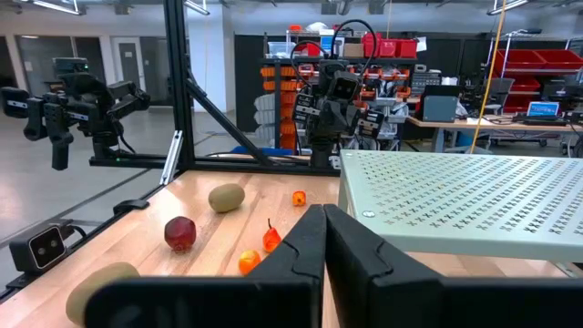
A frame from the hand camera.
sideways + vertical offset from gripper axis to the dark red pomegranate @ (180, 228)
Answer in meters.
It's 0.173 meters to the left and 0.178 meters down in the gripper's frame.
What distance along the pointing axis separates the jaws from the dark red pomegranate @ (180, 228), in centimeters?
About 26.9 centimeters along the axis.
